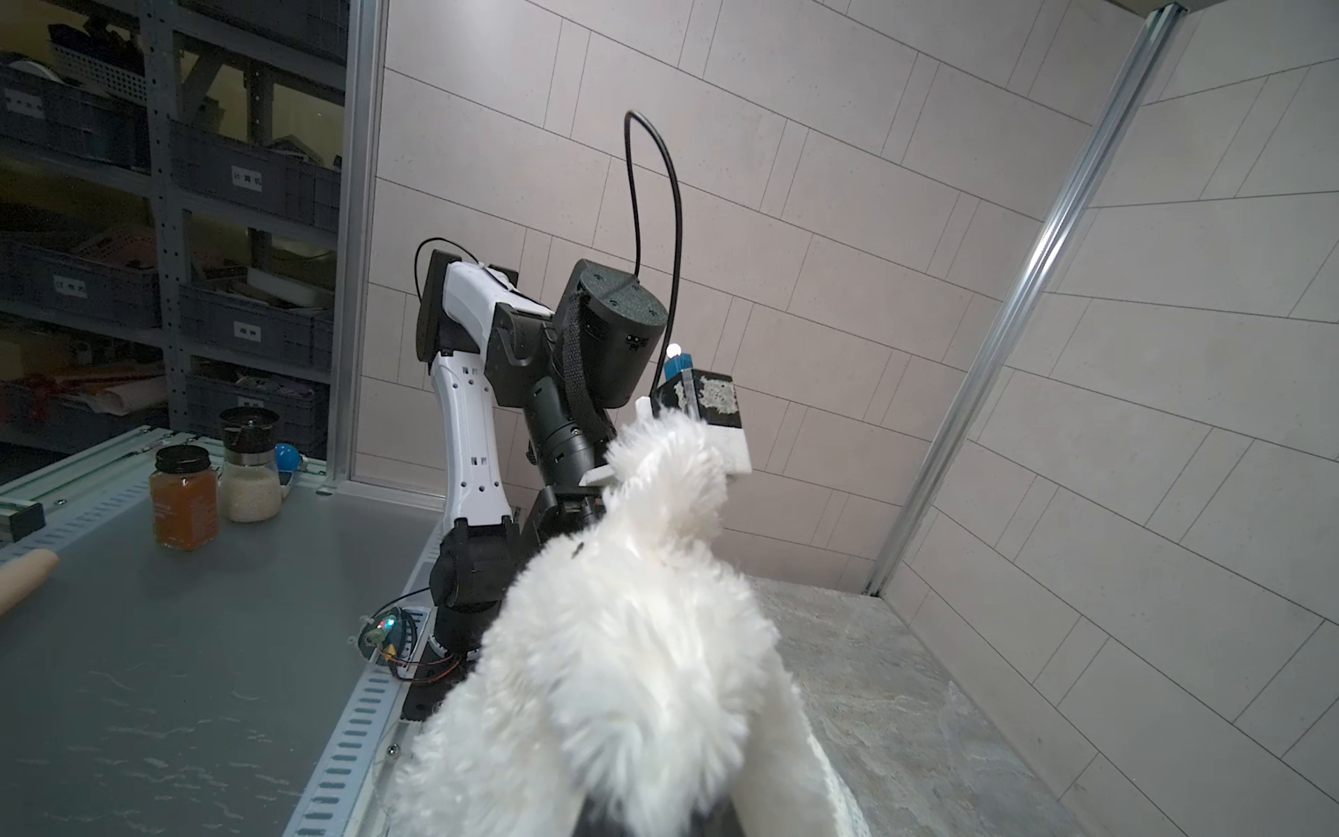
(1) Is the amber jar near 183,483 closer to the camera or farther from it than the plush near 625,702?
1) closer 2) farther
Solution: 2
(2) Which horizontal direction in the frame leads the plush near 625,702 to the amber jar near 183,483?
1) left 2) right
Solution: 1
